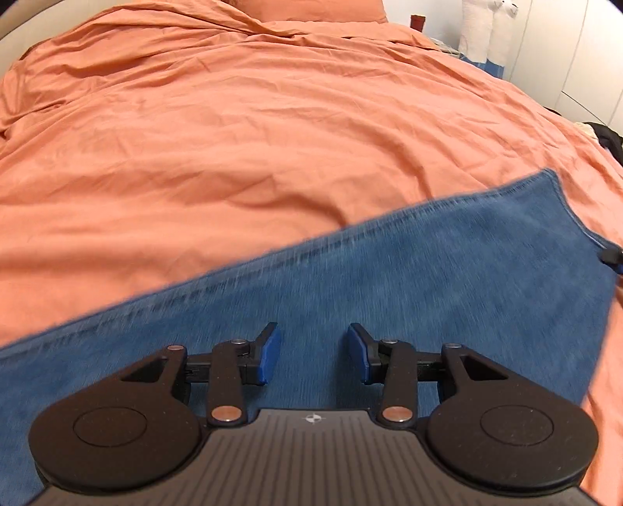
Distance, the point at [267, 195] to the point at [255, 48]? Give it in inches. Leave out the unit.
19
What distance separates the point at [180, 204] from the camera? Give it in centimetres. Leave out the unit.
22
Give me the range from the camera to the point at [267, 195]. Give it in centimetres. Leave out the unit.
22
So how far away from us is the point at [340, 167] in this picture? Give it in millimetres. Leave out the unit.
237
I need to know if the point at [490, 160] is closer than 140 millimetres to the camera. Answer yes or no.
no
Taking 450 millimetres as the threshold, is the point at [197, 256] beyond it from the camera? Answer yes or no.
no
